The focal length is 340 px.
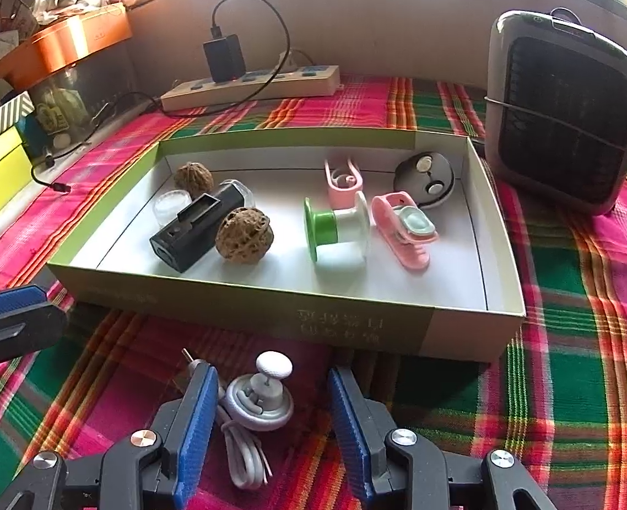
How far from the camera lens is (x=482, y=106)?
1.177 feet

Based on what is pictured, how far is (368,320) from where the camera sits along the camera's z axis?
12.4cm

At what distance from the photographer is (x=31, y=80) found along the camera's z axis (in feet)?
1.158

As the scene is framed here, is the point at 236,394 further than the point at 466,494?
Yes

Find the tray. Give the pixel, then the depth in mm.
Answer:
(382, 329), 127 mm

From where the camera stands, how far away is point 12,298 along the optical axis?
116mm

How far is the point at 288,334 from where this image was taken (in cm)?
14.4

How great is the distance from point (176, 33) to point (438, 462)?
0.649m

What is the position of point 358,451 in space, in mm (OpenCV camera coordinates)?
(13, 47, 73)

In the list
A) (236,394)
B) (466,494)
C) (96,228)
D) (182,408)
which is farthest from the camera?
(96,228)

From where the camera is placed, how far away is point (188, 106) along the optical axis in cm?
43.4

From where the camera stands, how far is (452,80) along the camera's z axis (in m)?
0.432

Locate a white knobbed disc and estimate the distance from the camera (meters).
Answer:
(263,398), 0.113 meters

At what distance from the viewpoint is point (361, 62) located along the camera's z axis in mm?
454

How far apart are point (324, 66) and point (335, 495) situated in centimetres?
47.2

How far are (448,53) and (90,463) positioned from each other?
1.819ft

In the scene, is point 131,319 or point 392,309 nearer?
point 392,309

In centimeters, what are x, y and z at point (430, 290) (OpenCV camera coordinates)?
(5.9, 1.6, 16.2)

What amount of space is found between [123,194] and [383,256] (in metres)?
0.184
